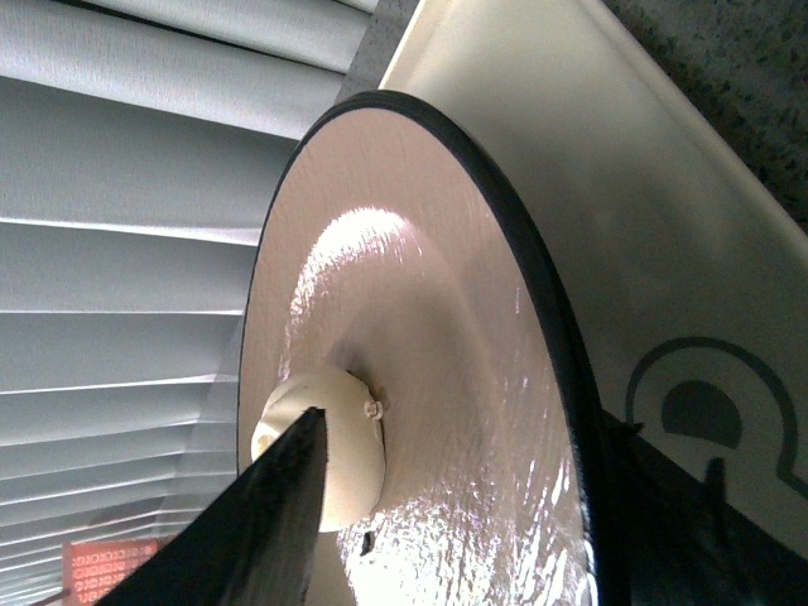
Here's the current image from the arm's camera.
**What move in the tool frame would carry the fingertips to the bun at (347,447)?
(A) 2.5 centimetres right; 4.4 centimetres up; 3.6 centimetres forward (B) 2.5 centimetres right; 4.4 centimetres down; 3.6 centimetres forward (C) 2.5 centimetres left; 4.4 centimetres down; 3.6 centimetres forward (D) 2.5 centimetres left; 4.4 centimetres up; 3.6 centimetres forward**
C

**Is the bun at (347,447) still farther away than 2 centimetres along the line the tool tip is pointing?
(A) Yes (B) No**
A

